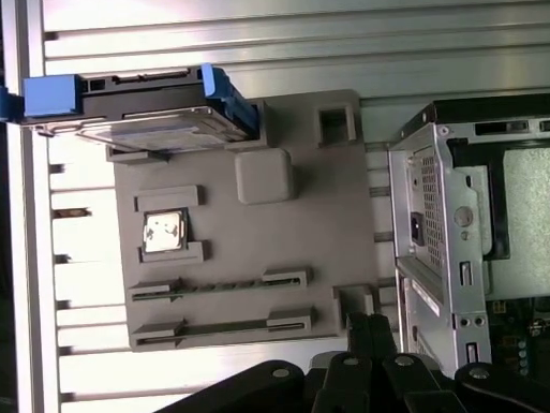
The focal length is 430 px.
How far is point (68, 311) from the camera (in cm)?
36.8
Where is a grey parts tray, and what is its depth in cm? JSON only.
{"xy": [270, 271], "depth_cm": 35.6}
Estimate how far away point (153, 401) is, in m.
0.37
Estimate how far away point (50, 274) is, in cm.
36.9
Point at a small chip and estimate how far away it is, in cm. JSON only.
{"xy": [163, 229], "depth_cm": 35.6}
